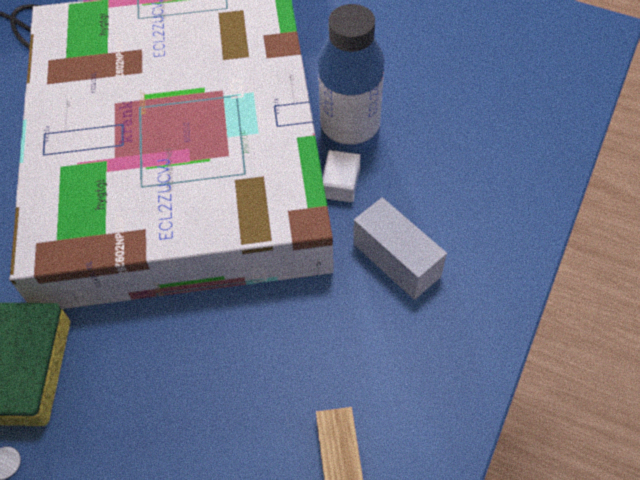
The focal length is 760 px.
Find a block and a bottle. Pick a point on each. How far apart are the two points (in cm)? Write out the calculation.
Block: pixel (398, 248), depth ≈ 49.1 cm
Bottle: pixel (351, 81), depth ≈ 50.2 cm
Difference across the image ≈ 11.5 cm
Depth difference = 50.2 − 49.1 = 1.1 cm
Distance = √(difference across the image² + depth difference²) = √(11.5² + 1.1²) = 11.6 cm
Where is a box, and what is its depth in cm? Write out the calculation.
Pixel: (165, 152)
Edges: (20, 161), (312, 122)
Size in pixels = √((312 − 20)² + (161 − 122)²) = 295 px
Actual size ≈ 20.1 cm
Distance = focal length × actual size / size in pixels = 760 × 20.1 / 295 = 51.8 cm
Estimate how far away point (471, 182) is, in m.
0.555
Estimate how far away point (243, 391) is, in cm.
47.6
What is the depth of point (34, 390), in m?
0.453
